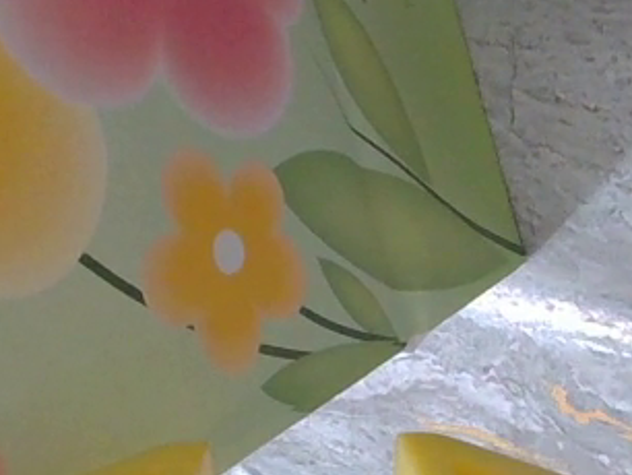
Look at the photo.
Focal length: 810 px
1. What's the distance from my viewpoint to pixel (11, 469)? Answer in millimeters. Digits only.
82
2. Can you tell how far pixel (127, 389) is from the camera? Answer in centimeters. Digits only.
9.4
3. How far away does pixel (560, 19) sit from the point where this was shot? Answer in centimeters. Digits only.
17.5
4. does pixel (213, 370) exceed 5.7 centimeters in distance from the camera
Yes
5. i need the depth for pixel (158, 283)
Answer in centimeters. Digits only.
10.0
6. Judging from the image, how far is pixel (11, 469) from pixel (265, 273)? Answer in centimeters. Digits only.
4.6
